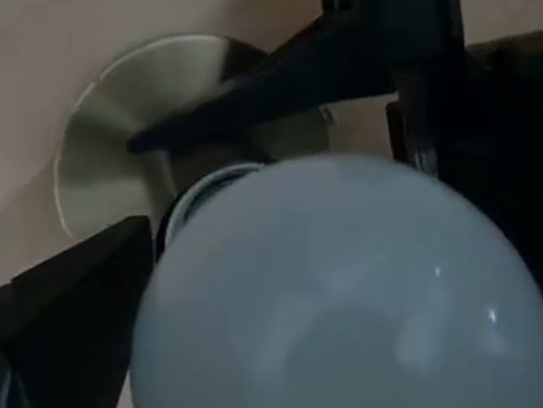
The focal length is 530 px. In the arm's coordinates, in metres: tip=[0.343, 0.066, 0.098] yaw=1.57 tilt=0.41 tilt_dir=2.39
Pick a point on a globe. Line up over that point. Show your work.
Globe: at (347, 297)
Going straight down, the gripper lands at: (312, 233)
Offset right in the picture ≈ -0.014 m (as if seen from straight overhead; perspective puts the point's pixel right of the landing spot)
Offset up in the picture ≈ 0.002 m
Picture right, in the arm's axes = (cos(yaw), sin(yaw)) = (cos(1.57), sin(1.57)) = (0.001, 1.000)
Picture up, in the arm's axes = (-sin(yaw), cos(yaw)) = (-1.000, 0.001)
Move = offset right * picture right + offset up * picture up = -0.014 * (0.001, 1.000) + 0.002 * (-1.000, 0.001) = (-0.002, -0.014) m
New position = tip + move = (0.343, 0.066) + (-0.002, -0.014) = (0.341, 0.052) m
Length of the move = sqrt((-0.002)^2 + (-0.014)^2) = 0.014 m
Lined up to begin with (within 0.02 m)? 0.014 < 0.02, so yes
